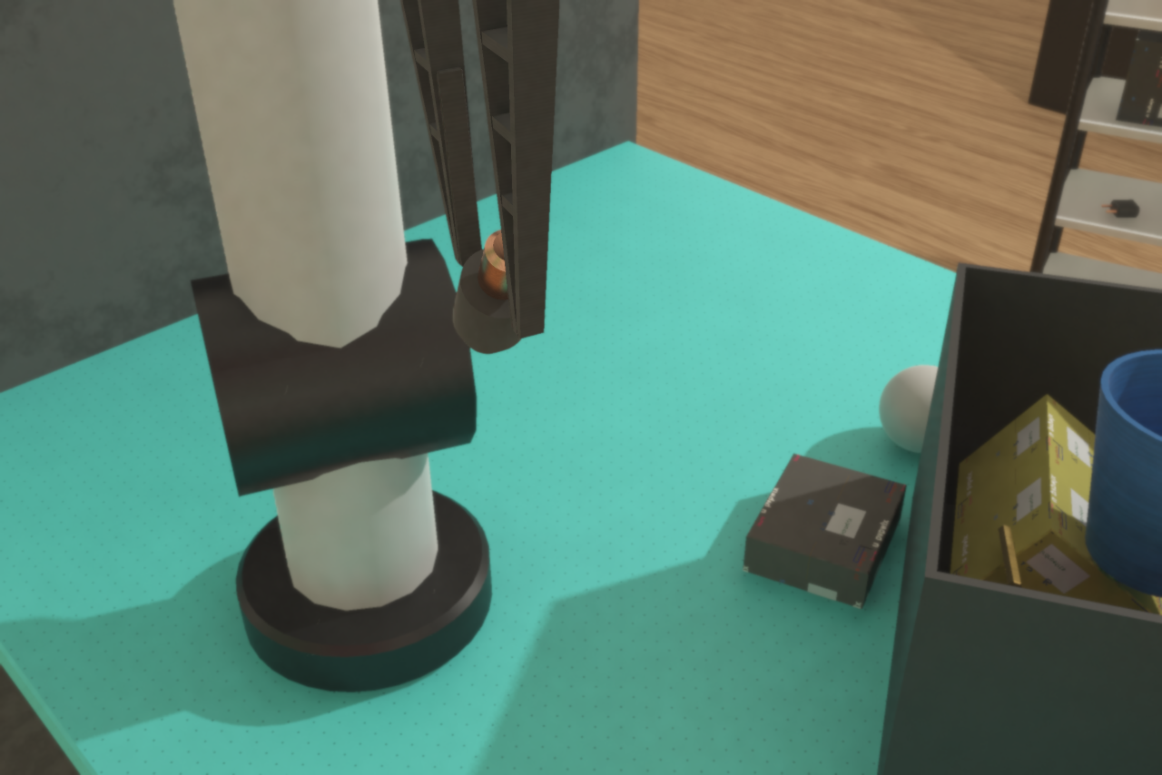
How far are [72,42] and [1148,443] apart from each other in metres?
0.698

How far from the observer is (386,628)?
62.4 cm

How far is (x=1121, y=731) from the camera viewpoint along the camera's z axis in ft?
1.554

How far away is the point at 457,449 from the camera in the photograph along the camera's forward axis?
805 millimetres

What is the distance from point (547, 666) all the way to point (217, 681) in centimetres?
17.7

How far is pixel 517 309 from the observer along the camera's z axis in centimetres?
22.0

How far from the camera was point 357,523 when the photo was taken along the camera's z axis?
0.602 metres

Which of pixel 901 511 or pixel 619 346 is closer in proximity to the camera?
pixel 901 511

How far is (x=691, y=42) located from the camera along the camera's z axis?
136.78 inches

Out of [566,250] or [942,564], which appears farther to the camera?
[566,250]

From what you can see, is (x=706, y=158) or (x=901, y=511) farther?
(x=706, y=158)

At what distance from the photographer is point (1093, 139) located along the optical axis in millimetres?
2875

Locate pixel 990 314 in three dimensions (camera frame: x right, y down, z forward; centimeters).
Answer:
(23.0, -4.1, 67.0)

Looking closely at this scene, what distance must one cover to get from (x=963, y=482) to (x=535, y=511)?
0.259 m

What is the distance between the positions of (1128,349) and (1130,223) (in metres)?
1.292

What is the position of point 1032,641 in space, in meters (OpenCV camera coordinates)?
(0.175, 0.098, 0.462)

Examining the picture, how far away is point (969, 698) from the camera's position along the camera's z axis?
0.488 meters
